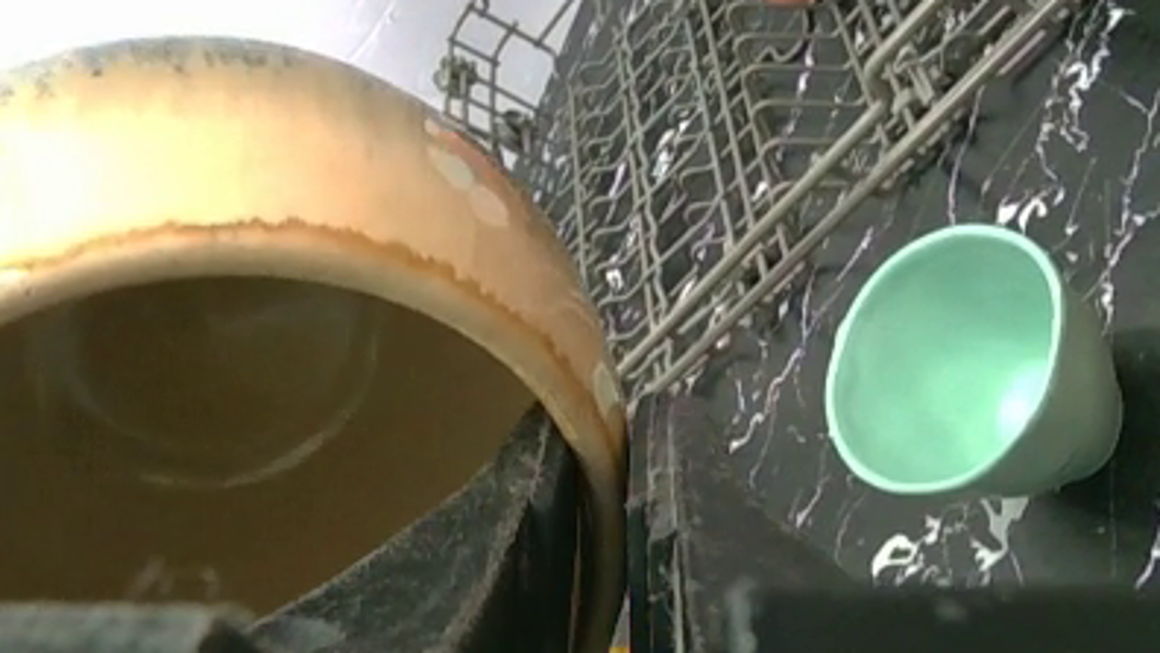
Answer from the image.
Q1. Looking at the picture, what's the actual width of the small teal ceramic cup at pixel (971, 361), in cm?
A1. 9.1

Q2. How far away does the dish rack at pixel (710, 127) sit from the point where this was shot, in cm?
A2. 64.1

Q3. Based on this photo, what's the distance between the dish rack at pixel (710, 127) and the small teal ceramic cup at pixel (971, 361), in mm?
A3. 289

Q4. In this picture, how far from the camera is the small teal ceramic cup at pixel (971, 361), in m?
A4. 0.387

